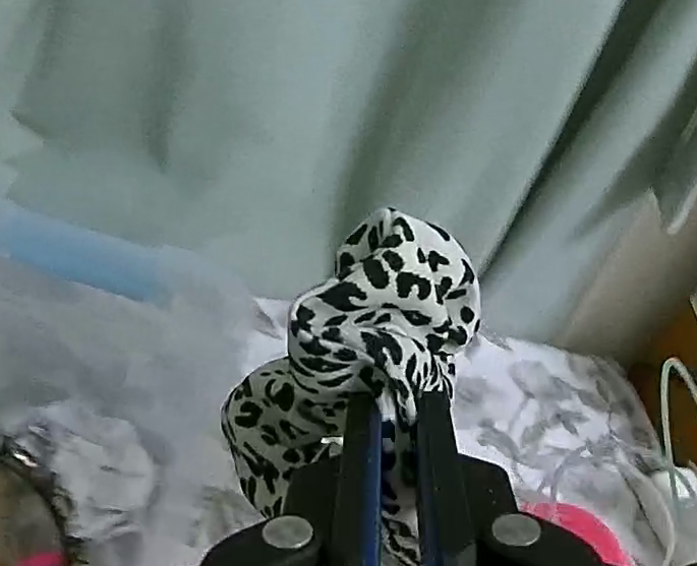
> How far is the spot at (287, 37) from where the picture was taken? Use cm. Format: JSON
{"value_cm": 37.7}
> Tell me if the spot at (631, 40) is nearer to the camera than 16cm. Format: JSON
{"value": false}
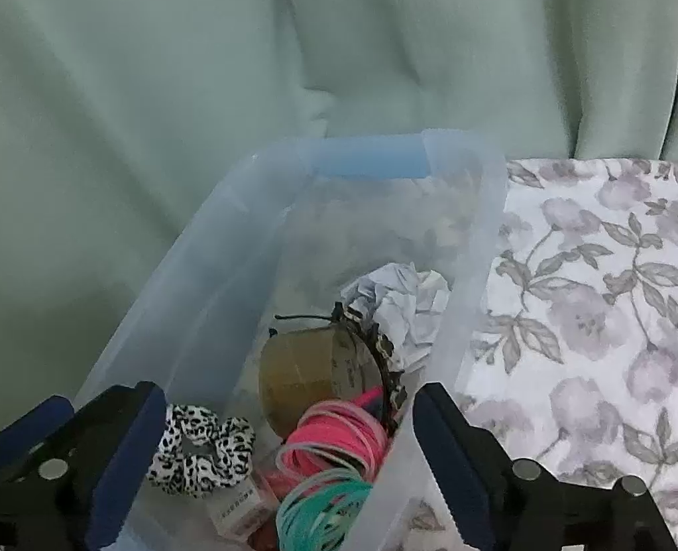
> How far is the spot at (112, 215) from where the picture was taken? Use cm. Format: JSON
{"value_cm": 31.9}
> Tell me if the spot at (484, 150) is nearer to the camera than 10cm. Format: JSON
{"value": false}
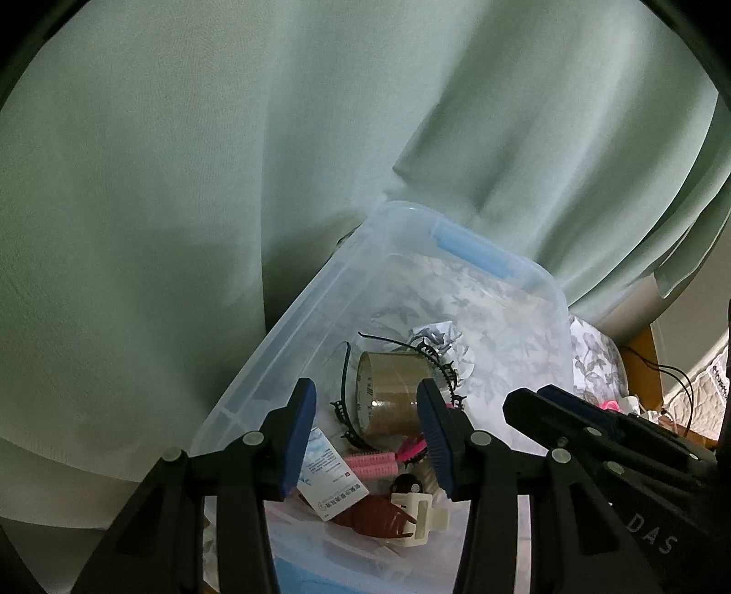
> How far is the spot at (482, 186) from where the picture was taken? Use cm. Format: JSON
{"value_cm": 34.0}
> Tell me if the spot at (283, 216) is nearer to the camera than 60cm. Format: JSON
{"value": true}
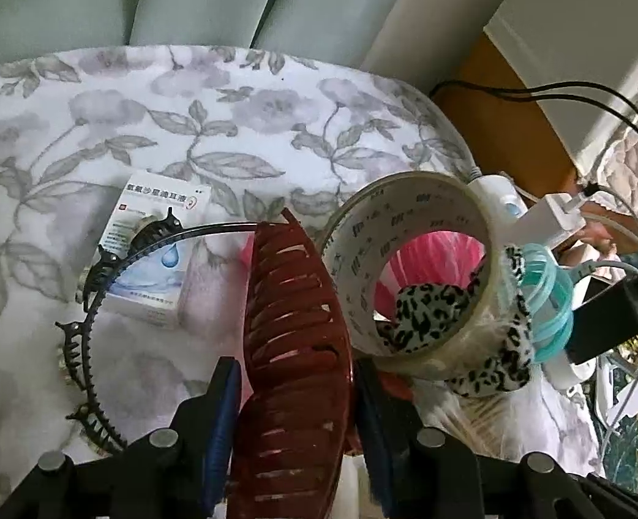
> How far is the spot at (193, 62) from where the picture was taken? Use cm. Format: JSON
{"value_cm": 27.7}
> Tell me if the spot at (54, 418) is nearer to the camera than 20cm. Format: JSON
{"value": true}
